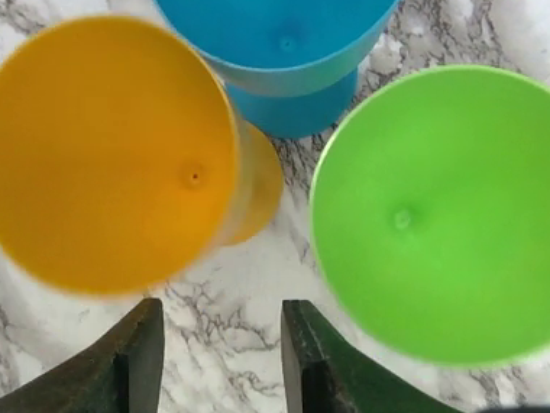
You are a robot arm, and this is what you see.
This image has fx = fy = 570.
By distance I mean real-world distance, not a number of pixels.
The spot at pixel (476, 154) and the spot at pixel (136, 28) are 12 cm apart.
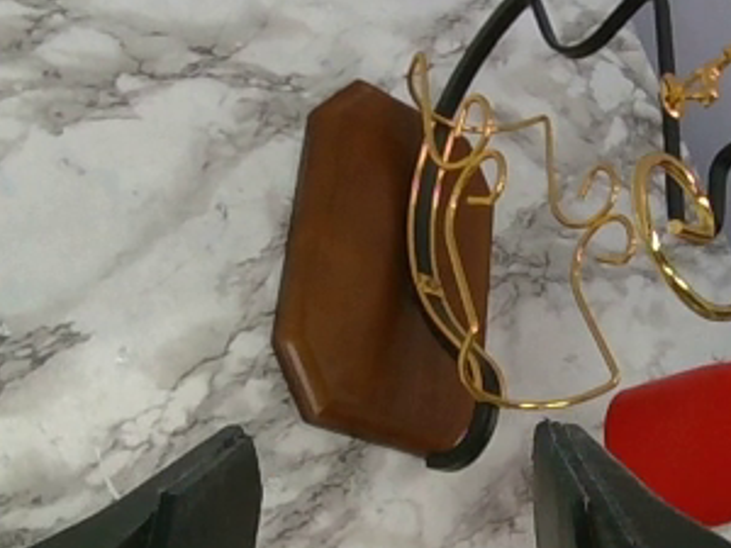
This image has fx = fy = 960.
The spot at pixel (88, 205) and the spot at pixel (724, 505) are 34 cm apart.
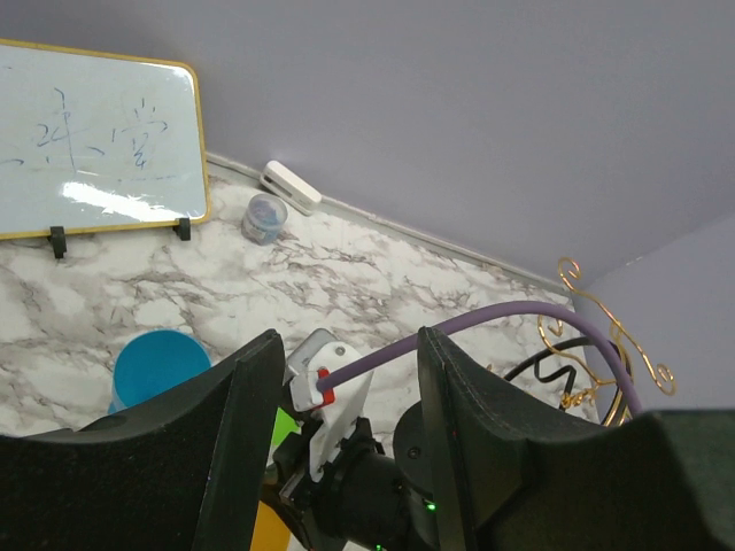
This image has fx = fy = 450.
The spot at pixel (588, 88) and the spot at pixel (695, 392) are 57 cm apart.
